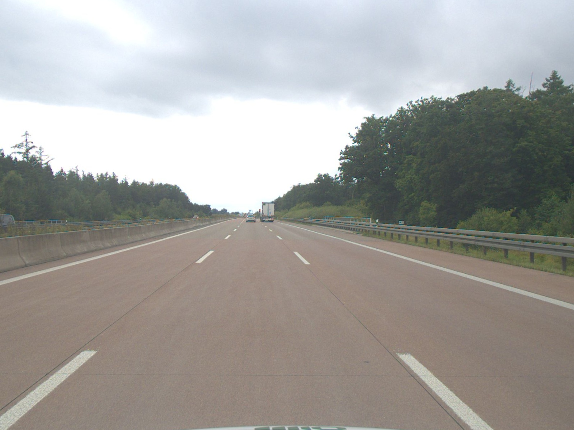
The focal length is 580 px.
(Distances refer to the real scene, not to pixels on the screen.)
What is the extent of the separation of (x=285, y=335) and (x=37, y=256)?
39.8 feet

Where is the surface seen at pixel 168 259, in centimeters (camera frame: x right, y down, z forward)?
(-396, 142, 1925)

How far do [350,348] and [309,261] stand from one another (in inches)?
494

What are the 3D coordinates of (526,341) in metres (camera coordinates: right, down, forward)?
(2.97, 1.50, 7.28)

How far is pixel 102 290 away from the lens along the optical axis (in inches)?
451

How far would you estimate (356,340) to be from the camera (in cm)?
714

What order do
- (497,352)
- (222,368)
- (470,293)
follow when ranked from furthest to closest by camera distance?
(470,293) → (497,352) → (222,368)

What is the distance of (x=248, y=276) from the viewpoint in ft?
47.0

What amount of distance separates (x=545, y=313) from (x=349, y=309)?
3111 mm

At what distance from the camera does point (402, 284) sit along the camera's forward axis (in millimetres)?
13162

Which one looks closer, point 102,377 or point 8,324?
point 102,377

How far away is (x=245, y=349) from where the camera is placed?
666 centimetres

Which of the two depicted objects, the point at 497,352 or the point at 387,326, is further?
the point at 387,326

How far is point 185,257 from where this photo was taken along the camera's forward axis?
20.4m

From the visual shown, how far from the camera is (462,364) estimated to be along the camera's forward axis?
610 centimetres

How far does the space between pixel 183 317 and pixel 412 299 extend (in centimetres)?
448

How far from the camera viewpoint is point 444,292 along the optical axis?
463 inches

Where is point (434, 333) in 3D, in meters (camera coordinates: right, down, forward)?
(1.96, 1.50, 7.77)

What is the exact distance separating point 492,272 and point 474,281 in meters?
2.52

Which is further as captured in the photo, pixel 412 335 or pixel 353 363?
pixel 412 335

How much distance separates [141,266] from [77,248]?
17.5 feet

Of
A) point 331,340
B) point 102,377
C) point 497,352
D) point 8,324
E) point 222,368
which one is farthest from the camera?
point 8,324

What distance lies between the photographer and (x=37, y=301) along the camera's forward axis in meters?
9.97
